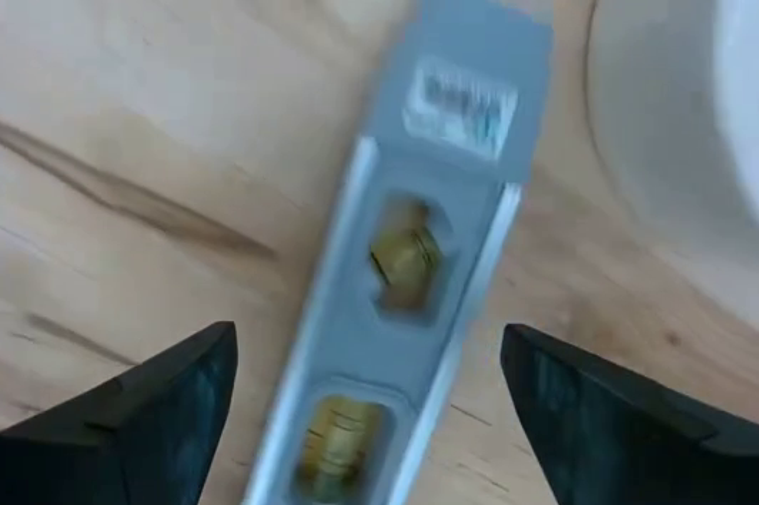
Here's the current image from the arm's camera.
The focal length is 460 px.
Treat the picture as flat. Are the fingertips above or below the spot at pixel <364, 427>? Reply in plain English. The fingertips appear above the spot at pixel <364, 427> in the picture.
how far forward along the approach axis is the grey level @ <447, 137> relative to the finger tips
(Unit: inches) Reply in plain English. Projected onto the approach axis, the distance from the fingertips to the grey level @ <447, 137> comes to 0.3 inches.
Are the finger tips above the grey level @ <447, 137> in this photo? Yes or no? No.
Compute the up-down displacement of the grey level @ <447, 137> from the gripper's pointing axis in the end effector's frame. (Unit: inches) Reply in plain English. The TCP, moving up or down in the tool frame to center on the grey level @ <447, 137>, needs to go 1.8 inches up.
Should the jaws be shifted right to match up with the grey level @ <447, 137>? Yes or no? yes
